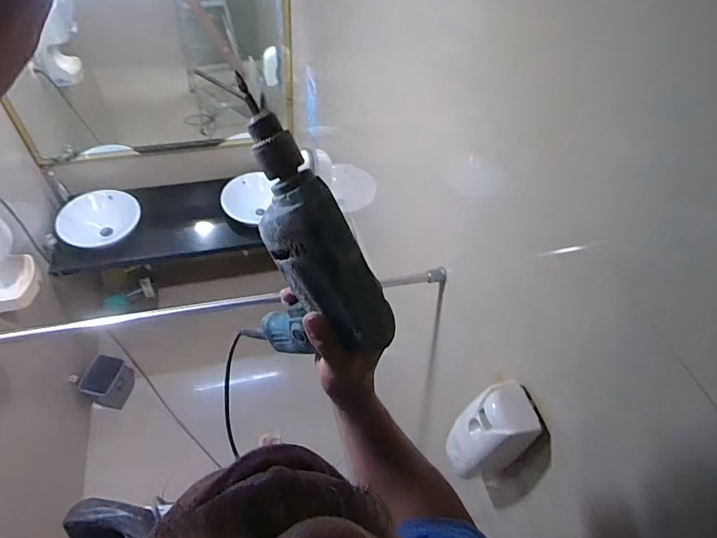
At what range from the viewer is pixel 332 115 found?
8.596ft

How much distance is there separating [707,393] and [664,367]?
81 millimetres

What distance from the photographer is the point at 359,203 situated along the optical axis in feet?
8.371

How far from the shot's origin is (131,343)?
2.470 meters

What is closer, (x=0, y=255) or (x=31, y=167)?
(x=0, y=255)

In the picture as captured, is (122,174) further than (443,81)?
Yes

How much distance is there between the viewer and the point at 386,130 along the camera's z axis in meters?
2.414

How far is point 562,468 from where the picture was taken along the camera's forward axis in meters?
0.610

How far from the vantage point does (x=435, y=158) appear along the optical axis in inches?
87.47

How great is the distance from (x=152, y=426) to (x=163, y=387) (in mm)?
219

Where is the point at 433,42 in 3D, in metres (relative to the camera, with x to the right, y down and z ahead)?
(0.334, -1.025, 2.029)

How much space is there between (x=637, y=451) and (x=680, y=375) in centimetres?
10.1

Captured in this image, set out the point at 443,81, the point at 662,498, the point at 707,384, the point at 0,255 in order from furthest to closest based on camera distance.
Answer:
the point at 443,81, the point at 0,255, the point at 662,498, the point at 707,384

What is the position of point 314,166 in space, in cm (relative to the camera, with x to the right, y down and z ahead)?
(-21.3, -48.3, 208.1)

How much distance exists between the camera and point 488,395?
0.670m

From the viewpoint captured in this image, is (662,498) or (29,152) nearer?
(662,498)

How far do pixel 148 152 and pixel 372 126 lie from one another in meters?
1.329

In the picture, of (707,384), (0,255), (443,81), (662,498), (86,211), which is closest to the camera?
(707,384)

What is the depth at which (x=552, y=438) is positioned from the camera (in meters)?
0.628

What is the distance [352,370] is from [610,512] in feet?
1.250

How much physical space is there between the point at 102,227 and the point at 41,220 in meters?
0.313

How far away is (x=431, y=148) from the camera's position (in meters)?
2.224

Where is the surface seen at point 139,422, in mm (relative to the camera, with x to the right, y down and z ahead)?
(-1237, 861, 2443)
